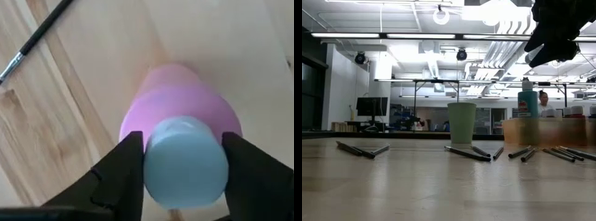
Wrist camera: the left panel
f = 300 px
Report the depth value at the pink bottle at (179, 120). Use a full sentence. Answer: The camera sees the pink bottle at (179, 120) at a depth of 0.103 metres.
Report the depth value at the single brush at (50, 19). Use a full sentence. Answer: The camera sees the single brush at (50, 19) at a depth of 0.245 metres.
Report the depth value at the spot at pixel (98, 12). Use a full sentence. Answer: The camera sees the spot at pixel (98, 12) at a depth of 0.245 metres.
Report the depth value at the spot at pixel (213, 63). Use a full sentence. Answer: The camera sees the spot at pixel (213, 63) at a depth of 0.250 metres.
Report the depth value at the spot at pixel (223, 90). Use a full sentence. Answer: The camera sees the spot at pixel (223, 90) at a depth of 0.254 metres.
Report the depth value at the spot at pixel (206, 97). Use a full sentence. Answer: The camera sees the spot at pixel (206, 97) at a depth of 0.121 metres.
